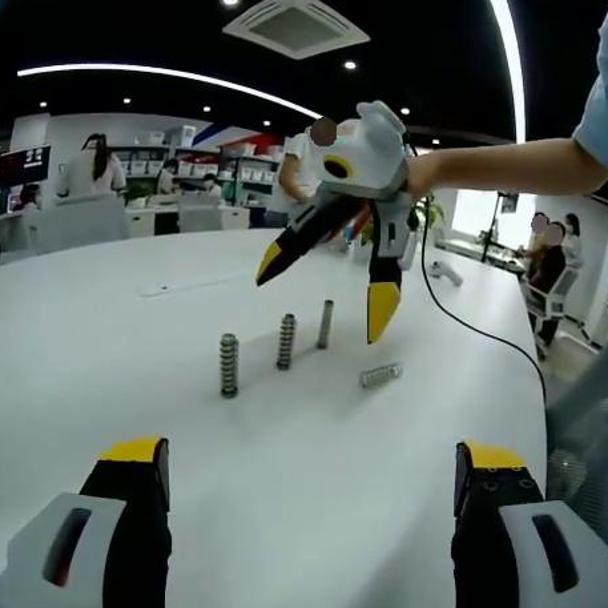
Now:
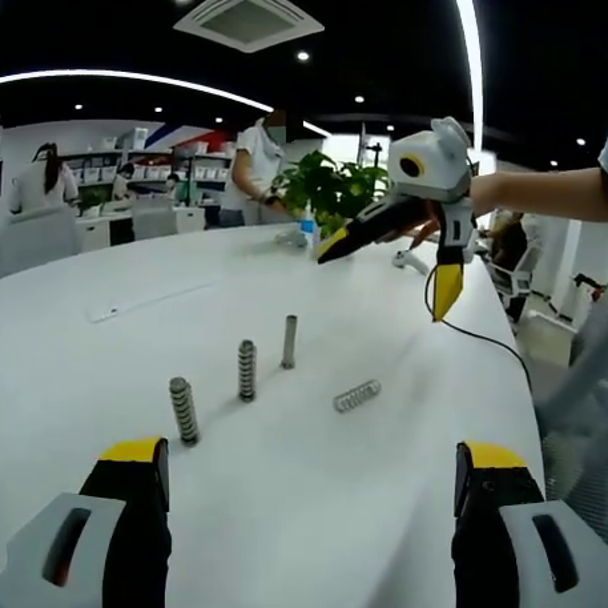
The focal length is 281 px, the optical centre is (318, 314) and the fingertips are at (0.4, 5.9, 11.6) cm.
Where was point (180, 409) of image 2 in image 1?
[227, 360]
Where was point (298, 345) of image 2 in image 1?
[333, 327]
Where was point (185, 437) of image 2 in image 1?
[226, 389]
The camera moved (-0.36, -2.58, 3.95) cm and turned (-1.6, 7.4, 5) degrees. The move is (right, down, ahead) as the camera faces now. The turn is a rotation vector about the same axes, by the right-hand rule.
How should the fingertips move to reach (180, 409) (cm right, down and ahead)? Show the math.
Match in image 1: (227, 360)
Lens distortion: too large to triangulate
Depth ≈ 16.8 cm
Right of the camera ≈ -9.4 cm
Down from the camera ≈ 6.5 cm
Offset = (right, down, depth) - fingertips = (-9.4, 6.5, 16.8) - (0.4, 5.9, 11.6) = (-9.8, 0.6, 5.2) cm
Would the fingertips close on that exact spot? no
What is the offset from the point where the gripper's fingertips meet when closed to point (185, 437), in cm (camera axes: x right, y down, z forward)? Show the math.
Match in image 1: (226, 389)
Lens distortion: too large to triangulate
Depth ≈ 18.0 cm
Right of the camera ≈ -10.0 cm
Down from the camera ≈ 9.2 cm
Offset = (right, down, depth) - fingertips = (-10.0, 9.2, 18.0) - (0.4, 5.9, 11.6) = (-10.4, 3.3, 6.4) cm
Would the fingertips close on that exact spot? no
